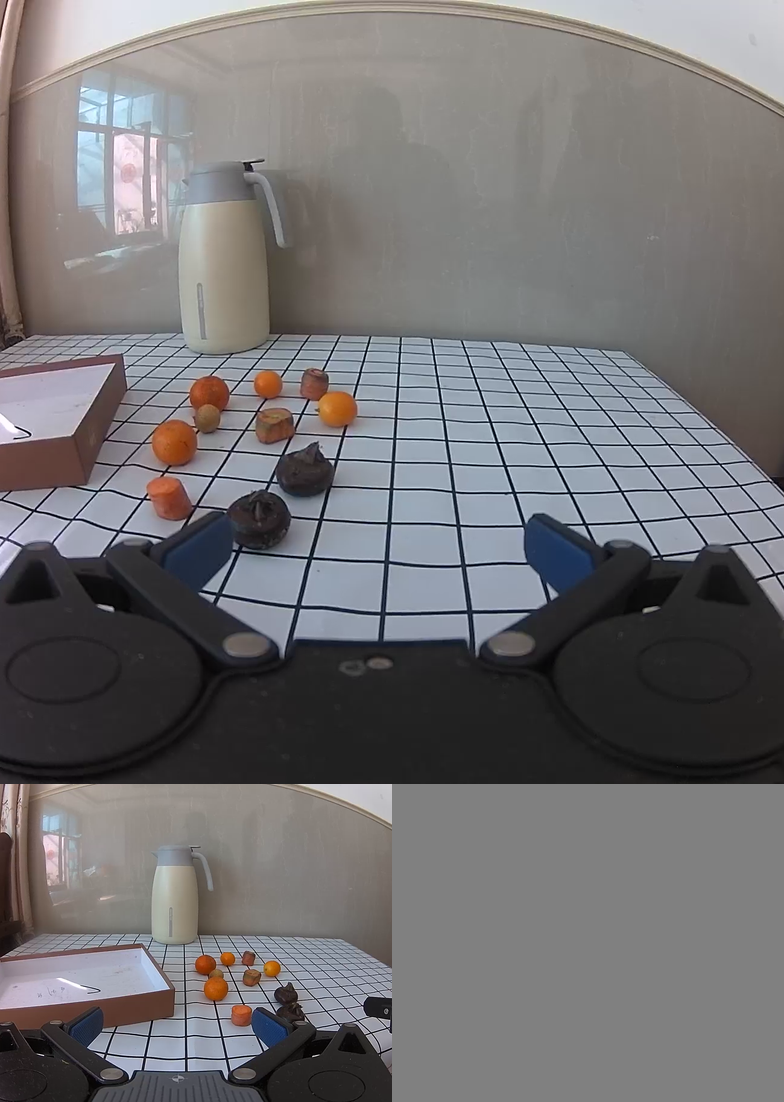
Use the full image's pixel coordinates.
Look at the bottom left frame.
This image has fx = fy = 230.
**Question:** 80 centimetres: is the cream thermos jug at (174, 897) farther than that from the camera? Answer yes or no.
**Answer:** No.

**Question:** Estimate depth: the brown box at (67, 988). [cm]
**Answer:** 35.6 centimetres.

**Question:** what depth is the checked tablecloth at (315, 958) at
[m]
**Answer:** 0.569 metres.

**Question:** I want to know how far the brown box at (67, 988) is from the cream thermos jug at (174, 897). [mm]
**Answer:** 351 millimetres.

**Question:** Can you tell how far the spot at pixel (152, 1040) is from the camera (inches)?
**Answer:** 10.3 inches.

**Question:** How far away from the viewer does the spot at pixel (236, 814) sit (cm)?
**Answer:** 65.2 centimetres.

